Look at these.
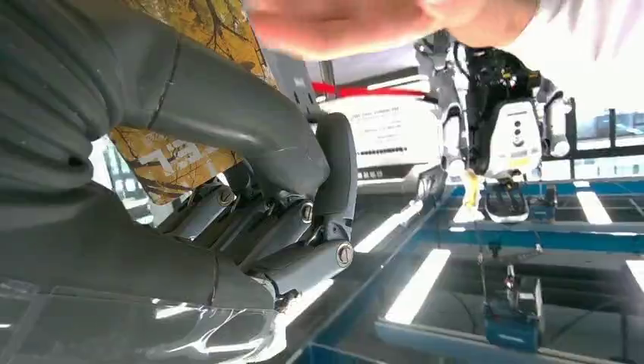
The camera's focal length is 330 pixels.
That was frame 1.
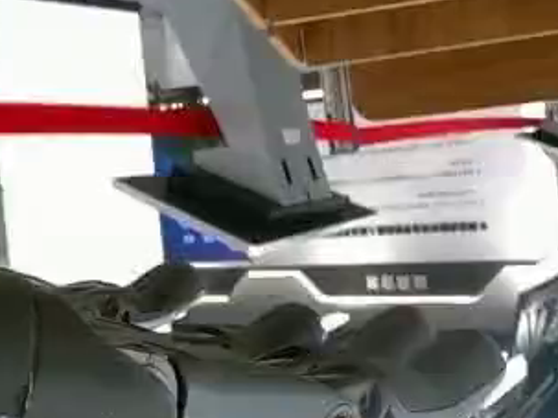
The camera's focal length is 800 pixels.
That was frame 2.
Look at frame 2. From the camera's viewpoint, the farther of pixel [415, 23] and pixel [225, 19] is pixel [225, 19].
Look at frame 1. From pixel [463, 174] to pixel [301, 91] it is 3 ft.
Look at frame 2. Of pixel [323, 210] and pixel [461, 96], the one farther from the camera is pixel [323, 210].
